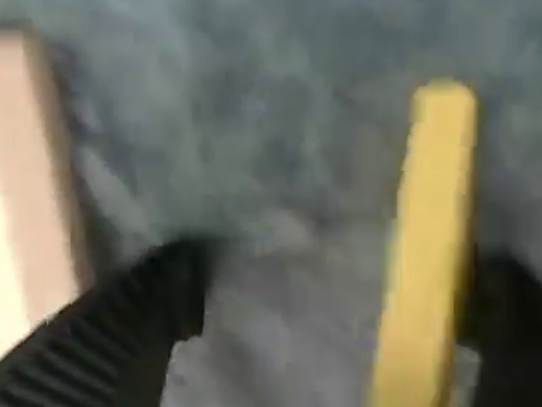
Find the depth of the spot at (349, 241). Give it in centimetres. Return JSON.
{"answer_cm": 11.9}
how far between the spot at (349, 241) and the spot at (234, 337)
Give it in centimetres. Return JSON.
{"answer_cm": 2.9}
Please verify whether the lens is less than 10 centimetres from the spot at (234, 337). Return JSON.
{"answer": false}
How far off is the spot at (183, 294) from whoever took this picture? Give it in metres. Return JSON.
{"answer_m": 0.113}
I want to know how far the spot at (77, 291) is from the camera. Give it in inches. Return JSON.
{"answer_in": 4.5}
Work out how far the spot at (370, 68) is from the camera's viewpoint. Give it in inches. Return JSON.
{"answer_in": 4.2}
